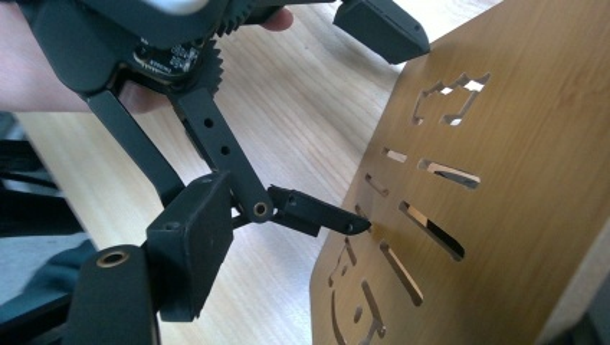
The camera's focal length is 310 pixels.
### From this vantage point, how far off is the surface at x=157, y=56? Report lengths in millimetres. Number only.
88

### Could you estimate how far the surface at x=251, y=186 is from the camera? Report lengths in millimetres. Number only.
107

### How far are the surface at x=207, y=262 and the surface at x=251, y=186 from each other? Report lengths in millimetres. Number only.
36

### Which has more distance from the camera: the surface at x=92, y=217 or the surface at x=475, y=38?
surface at x=92, y=217

